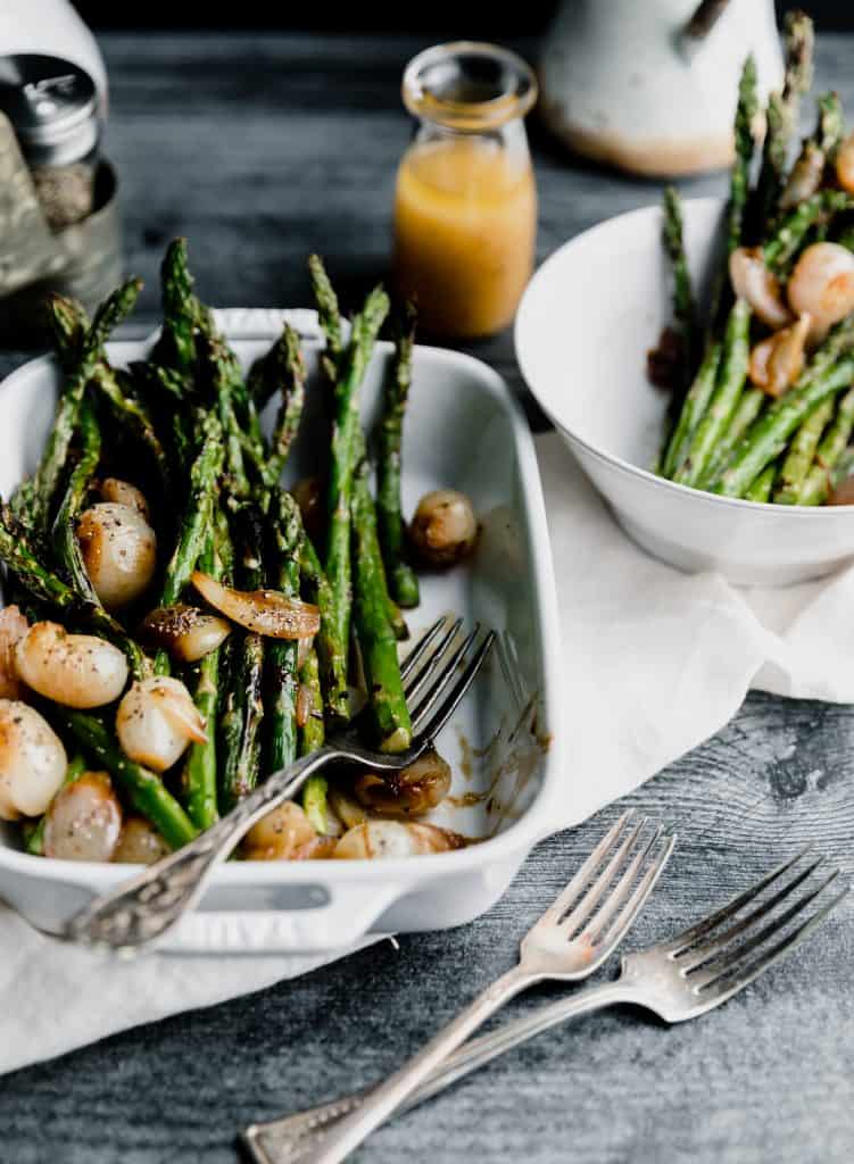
* **the caramelized onion @ (395, 840) tip-to-tip length (m):** 0.038
* **spatial distance the caramelized onion @ (395, 840) to the fork handle @ (187, 869) (m):** 0.068
* **the asparagus spear @ (346, 487) vs the fork handle @ (187, 869) farther:** asparagus spear
